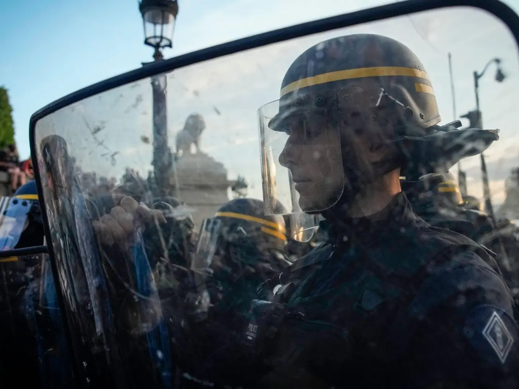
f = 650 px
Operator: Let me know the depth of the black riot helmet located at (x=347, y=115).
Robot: 115.5 cm.
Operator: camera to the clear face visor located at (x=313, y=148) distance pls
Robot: 115.4 cm.
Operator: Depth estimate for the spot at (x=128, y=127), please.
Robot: 116.4 cm.
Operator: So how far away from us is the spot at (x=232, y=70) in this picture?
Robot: 109.1 cm.
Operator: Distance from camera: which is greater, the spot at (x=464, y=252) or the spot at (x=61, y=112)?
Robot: The spot at (x=61, y=112).
